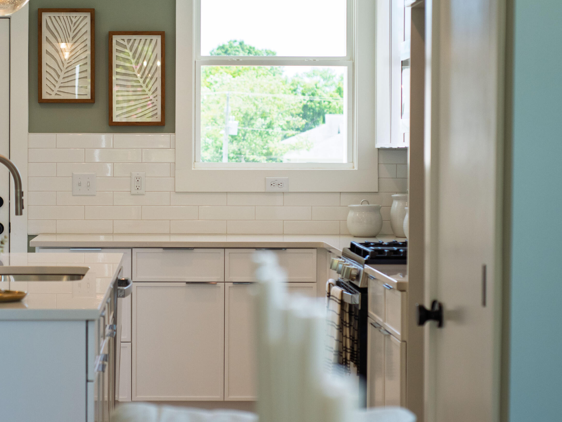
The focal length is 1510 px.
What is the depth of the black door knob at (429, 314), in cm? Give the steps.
Edges: (437, 300), (437, 326)
True size ~ 6.8 cm
Size in the image = 326 - 300 = 26 px
Depth = focal length * true size / size in the image = 1510 * 6.8 / 26 = 394.9 cm
